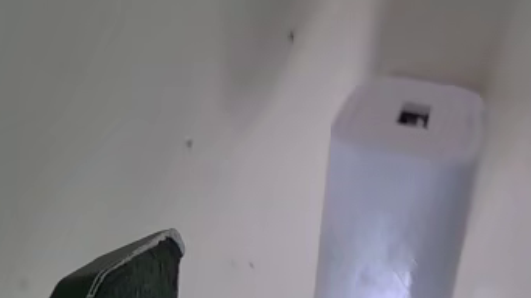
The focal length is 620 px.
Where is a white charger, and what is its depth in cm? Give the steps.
Pixel: (398, 239)
Edge pixels: (320, 232), (459, 253)
Apparent size = √((459 − 320)² + (253 − 232)²) = 141 px
Real size ≈ 2.2 cm
Depth = focal length × real size ÷ apparent size = 620 × 2.2 ÷ 141 = 9.7 cm
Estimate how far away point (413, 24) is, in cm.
11.3
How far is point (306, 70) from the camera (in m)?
0.121
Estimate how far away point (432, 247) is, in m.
0.093
